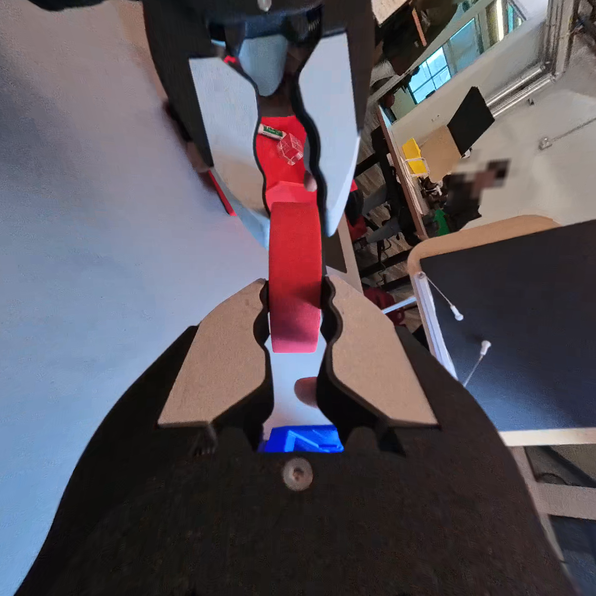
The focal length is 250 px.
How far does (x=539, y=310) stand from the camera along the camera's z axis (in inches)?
14.87

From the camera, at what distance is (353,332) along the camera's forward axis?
90 mm

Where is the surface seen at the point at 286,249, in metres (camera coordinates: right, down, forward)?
(-0.005, -0.023, 0.119)

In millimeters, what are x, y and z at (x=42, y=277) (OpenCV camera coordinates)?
(-197, -16, 193)

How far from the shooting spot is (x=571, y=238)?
39.2 cm

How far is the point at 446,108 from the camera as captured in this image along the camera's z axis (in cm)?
424.8

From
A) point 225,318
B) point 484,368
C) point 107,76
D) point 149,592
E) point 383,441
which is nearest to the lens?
point 149,592

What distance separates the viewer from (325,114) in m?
0.13

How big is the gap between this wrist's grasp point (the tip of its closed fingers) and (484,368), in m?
0.38

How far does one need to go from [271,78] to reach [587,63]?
19.772 ft

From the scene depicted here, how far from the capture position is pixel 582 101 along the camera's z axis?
3.41 meters

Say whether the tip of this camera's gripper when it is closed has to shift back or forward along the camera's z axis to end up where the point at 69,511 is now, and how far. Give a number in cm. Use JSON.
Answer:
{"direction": "back", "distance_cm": 9.6}

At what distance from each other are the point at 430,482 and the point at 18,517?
0.789 feet

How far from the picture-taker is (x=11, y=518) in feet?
0.49

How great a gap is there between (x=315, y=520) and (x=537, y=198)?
510.6cm

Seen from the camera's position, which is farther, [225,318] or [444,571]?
[225,318]

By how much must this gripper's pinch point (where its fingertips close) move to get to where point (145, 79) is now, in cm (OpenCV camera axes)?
(-20.0, -27.9, 18.5)

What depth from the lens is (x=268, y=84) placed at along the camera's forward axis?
141 mm

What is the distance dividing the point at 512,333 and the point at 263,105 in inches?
17.64

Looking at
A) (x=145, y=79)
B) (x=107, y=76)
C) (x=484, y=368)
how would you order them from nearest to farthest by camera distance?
1. (x=107, y=76)
2. (x=145, y=79)
3. (x=484, y=368)

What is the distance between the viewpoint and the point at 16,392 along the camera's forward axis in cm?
16.6

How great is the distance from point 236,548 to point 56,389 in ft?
0.71

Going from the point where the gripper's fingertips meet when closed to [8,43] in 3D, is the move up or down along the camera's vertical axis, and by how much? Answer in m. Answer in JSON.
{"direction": "up", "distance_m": 0.221}

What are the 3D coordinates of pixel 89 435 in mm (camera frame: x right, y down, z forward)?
(-154, 102, 185)

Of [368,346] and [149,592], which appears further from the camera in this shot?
[368,346]

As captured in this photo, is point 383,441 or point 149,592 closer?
point 149,592

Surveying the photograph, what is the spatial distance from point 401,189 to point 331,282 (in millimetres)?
2050
